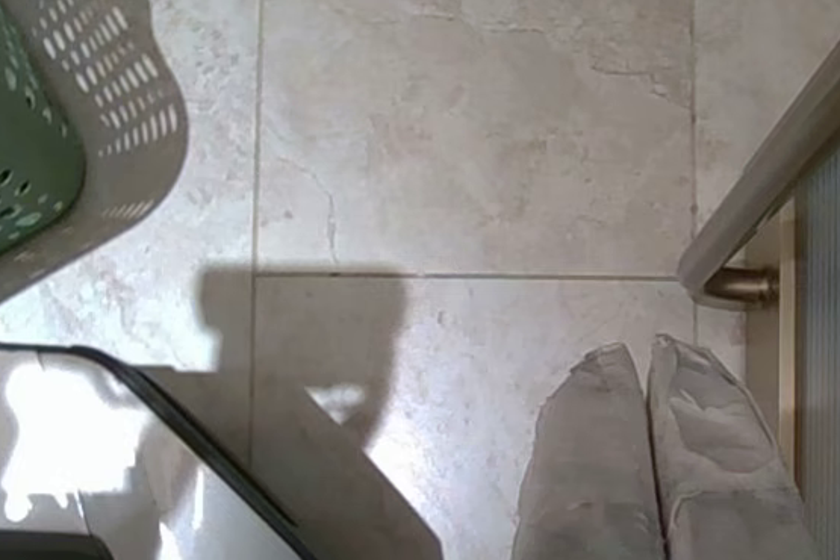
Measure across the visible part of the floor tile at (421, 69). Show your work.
True size ≈ 32.1 cm
Edges: (264, 69), (687, 69)
Size in the image = 687 - 264 = 423 px
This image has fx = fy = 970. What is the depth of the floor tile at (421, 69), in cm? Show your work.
Distance from the camera = focal length · true size / size in the image = 970 · 32.1 / 423 = 73.6 cm
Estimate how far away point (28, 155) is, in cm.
60.9
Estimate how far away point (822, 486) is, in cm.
57.7
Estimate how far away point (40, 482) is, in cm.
46.6
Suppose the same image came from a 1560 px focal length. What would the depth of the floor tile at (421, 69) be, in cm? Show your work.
Distance from the camera = focal length · true size / size in the image = 1560 · 32.1 / 423 = 118.4 cm
